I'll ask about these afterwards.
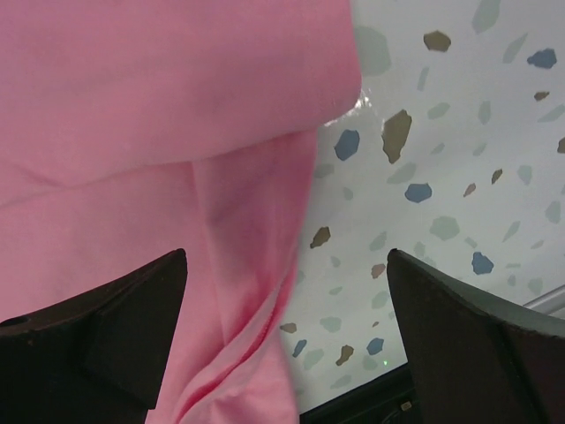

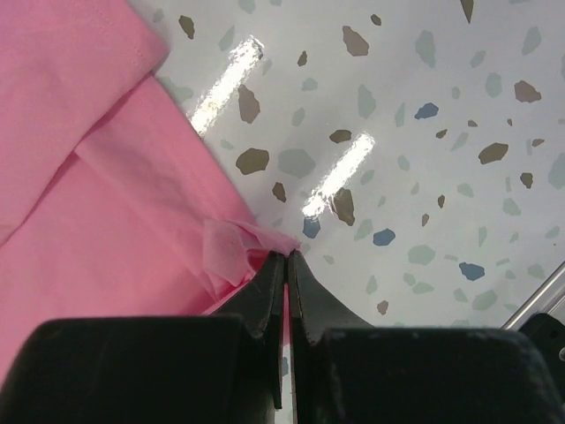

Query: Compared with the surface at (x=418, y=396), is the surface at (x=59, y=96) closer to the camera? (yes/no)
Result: No.
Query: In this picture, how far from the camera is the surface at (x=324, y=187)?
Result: ~22.6 centimeters.
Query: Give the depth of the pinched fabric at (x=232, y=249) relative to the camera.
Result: ~22.5 centimeters.
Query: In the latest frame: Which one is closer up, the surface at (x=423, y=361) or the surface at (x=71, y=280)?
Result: The surface at (x=423, y=361).
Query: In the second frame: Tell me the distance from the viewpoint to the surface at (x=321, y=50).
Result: ~20.6 centimeters.
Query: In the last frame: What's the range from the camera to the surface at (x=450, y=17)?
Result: ~20.8 centimeters.
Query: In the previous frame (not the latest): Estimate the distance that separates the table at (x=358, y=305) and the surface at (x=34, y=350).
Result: ~18.6 centimeters.
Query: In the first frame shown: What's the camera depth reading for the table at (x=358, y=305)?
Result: ~22.1 centimeters.
